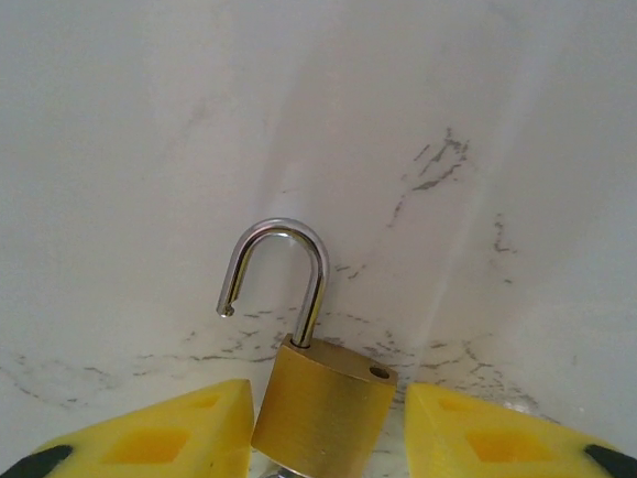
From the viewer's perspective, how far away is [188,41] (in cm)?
8.7

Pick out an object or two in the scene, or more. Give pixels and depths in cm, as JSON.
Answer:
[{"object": "brass padlock", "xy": [321, 422], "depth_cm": 8.5}, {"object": "marble table", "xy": [503, 133], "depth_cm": 8.3}]

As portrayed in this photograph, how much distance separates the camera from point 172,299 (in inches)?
3.80

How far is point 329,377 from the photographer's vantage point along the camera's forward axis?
0.08 m

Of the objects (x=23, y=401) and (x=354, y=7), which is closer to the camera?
(x=354, y=7)

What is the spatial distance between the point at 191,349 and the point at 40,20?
0.251 feet

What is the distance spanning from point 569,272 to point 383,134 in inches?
1.83

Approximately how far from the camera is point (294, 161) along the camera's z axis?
0.09 metres

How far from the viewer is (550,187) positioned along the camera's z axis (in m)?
0.08

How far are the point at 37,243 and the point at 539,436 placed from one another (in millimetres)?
107

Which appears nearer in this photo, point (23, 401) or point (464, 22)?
point (464, 22)

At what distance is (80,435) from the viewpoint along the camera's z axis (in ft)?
0.23

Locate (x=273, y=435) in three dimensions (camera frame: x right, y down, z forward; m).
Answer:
(-0.009, 0.040, 0.089)

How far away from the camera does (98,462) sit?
0.202 ft

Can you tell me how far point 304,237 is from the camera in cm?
9.0

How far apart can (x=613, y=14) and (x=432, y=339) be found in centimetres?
7.0

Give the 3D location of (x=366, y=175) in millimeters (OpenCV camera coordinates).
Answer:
(10, -13, 87)
